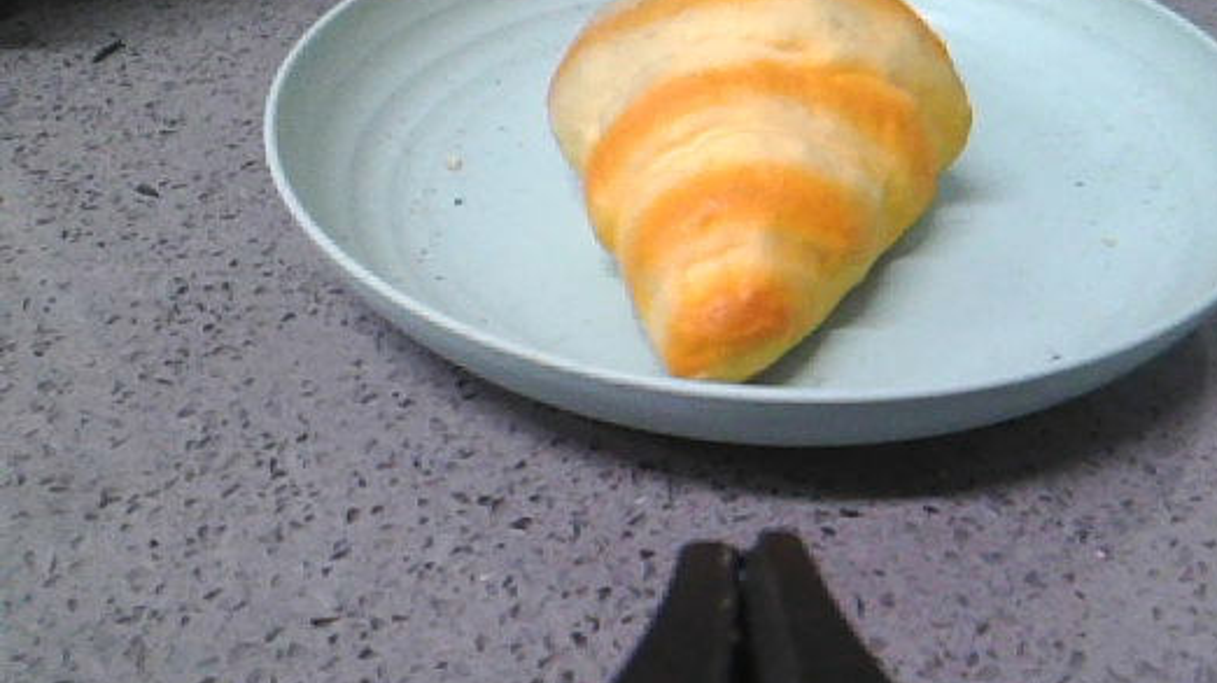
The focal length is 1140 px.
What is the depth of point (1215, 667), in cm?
15.7
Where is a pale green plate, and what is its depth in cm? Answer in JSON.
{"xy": [1120, 278], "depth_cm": 22.2}
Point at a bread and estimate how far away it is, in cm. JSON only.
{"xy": [758, 138], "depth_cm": 19.6}
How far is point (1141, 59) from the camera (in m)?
0.265
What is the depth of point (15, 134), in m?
0.257
